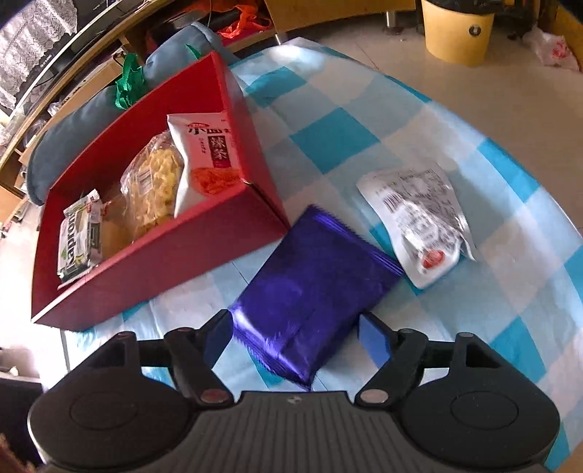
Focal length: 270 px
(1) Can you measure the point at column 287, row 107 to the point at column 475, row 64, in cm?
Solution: 74 centimeters
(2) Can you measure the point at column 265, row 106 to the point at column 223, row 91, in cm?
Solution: 9 centimeters
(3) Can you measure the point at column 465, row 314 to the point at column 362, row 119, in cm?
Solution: 17 centimeters
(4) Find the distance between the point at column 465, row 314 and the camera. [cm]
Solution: 14 centimeters
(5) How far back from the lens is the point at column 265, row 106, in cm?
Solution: 24 centimeters
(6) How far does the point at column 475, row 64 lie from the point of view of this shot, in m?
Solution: 0.51 meters
